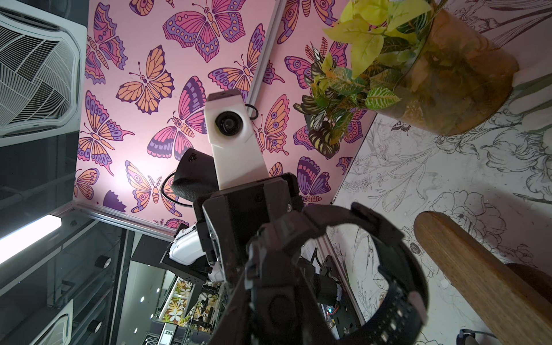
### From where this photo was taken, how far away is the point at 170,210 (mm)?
796 mm

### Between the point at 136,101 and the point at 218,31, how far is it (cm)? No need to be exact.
36 cm

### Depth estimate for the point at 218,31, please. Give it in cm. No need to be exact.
60 cm

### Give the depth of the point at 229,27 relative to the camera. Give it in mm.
600 mm

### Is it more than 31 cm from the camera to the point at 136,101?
yes

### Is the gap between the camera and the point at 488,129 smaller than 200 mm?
no

